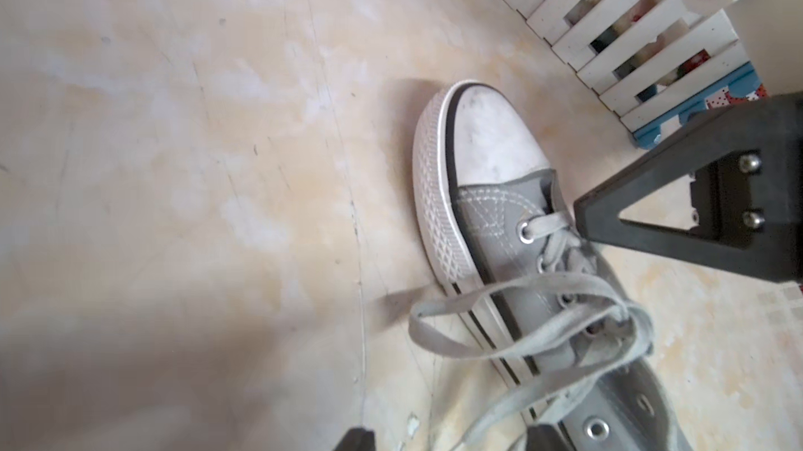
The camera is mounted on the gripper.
Suppose the image is mirrored so that its top and bottom trade places. Is the grey canvas sneaker then on the right or left side? right
Were the grey canvas sneaker exchanged with an item placed at the very middle of the picture, in which direction, right or left, would the item be carried? right
Treating the picture as a map oriented with south at the top, which is further south: the white toe cap at pixel (495,147) or the grey canvas sneaker? the white toe cap
